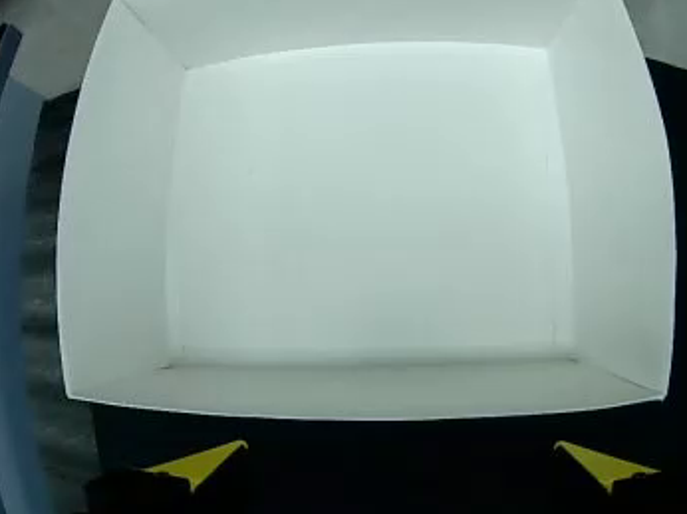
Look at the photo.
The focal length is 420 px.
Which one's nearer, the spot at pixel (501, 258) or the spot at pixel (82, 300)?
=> The spot at pixel (82, 300)
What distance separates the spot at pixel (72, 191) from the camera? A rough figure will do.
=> 24 centimeters
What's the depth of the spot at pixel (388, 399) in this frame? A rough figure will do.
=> 23 centimeters
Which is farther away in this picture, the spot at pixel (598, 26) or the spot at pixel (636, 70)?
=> The spot at pixel (598, 26)
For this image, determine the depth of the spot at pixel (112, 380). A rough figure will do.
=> 27 centimeters
